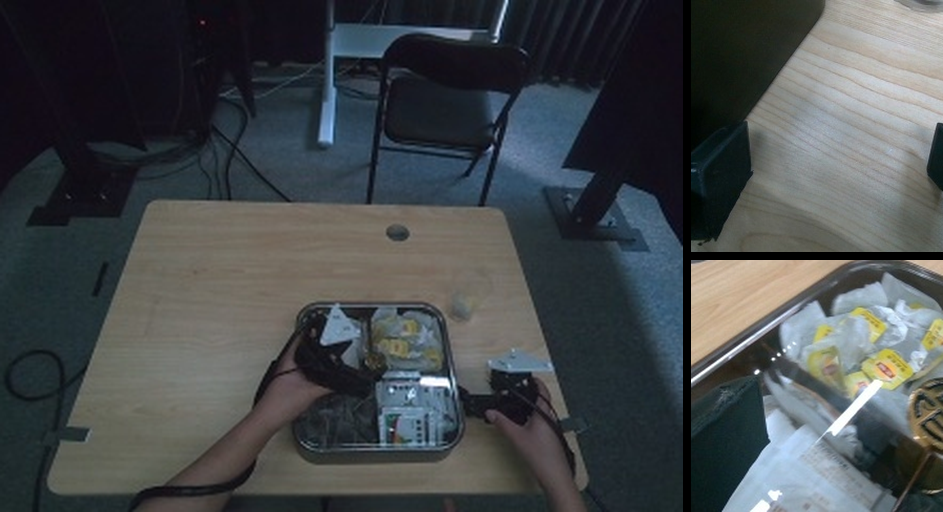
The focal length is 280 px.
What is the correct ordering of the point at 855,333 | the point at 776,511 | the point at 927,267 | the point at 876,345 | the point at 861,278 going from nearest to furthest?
the point at 776,511 → the point at 855,333 → the point at 876,345 → the point at 861,278 → the point at 927,267

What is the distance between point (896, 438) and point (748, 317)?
0.658ft

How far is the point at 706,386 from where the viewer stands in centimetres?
17.3

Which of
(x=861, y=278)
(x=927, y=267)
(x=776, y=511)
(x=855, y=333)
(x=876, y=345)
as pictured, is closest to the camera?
(x=776, y=511)

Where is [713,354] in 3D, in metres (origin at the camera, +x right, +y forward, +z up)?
(-0.056, 0.170, 0.018)

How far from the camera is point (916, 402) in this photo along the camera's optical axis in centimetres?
10.4

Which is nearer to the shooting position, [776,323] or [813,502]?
[813,502]

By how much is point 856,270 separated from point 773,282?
12.6 cm

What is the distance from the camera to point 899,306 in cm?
21.9

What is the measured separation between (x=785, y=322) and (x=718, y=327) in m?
0.12

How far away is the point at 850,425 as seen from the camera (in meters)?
0.15

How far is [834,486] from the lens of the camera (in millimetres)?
145

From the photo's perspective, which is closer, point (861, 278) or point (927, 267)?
point (861, 278)

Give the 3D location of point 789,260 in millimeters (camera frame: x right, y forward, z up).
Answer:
(-31, 338, 148)

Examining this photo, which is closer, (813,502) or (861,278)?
(813,502)

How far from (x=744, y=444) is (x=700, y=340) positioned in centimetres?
21.3

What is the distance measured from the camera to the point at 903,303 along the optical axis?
0.22 meters

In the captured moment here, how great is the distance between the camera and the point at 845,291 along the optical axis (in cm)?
21.6

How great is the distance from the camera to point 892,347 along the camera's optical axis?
0.20 m

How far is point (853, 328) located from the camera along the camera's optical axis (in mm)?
171

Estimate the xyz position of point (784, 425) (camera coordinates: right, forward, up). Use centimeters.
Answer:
(-1.9, 17.7, -2.4)

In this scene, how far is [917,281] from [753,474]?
0.18 metres

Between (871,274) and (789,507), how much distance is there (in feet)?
0.58
